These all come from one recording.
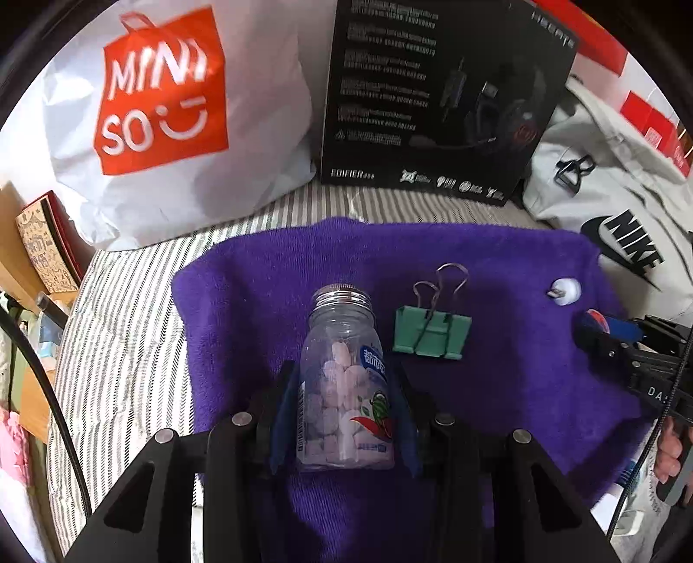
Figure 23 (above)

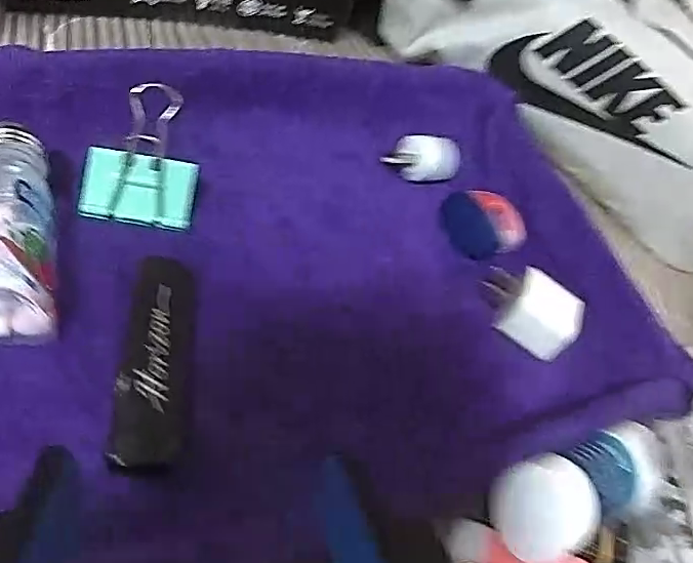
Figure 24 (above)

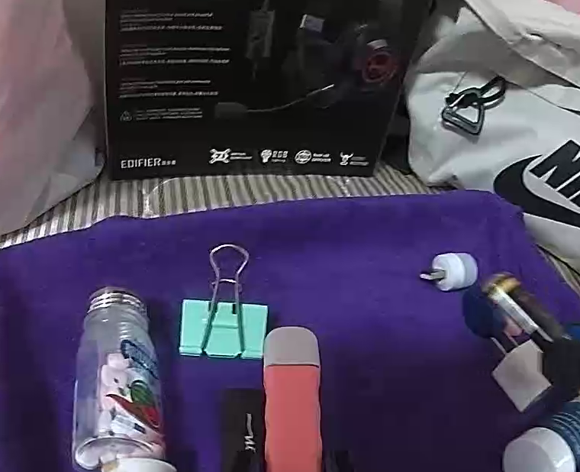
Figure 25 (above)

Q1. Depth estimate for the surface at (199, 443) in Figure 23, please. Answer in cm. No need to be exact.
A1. About 7 centimeters

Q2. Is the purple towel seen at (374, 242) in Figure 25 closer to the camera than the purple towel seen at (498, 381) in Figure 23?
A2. No

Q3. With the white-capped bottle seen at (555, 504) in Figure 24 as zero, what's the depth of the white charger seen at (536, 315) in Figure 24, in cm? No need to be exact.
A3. About 8 centimeters

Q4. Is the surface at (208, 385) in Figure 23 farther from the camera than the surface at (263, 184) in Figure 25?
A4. No

